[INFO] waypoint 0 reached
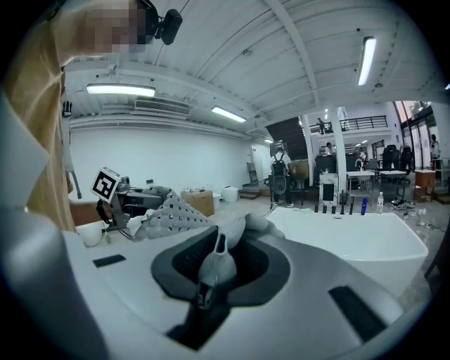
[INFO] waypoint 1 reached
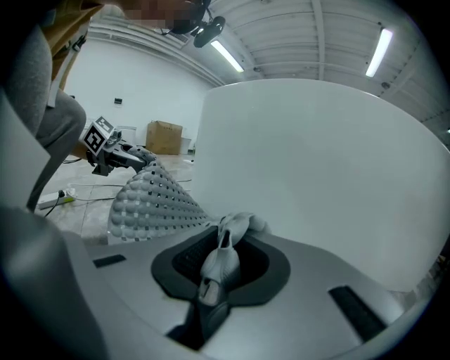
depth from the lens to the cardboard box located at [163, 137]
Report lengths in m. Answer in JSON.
{"result_m": 1.79}
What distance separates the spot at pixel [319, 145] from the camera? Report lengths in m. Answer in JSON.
{"result_m": 0.21}
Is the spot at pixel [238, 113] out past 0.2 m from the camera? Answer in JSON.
{"result": true}
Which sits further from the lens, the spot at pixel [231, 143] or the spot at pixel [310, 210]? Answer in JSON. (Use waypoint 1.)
{"result": "spot at pixel [231, 143]"}
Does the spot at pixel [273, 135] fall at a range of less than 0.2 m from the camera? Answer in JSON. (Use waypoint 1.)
{"result": false}
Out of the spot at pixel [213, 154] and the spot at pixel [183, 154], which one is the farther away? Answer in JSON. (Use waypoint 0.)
{"result": "spot at pixel [213, 154]"}
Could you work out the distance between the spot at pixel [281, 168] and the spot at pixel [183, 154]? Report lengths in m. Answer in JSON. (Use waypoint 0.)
{"result_m": 2.64}
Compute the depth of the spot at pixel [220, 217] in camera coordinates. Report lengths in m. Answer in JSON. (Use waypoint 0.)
{"result_m": 2.47}
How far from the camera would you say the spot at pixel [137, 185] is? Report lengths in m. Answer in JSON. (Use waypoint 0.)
{"result_m": 2.16}
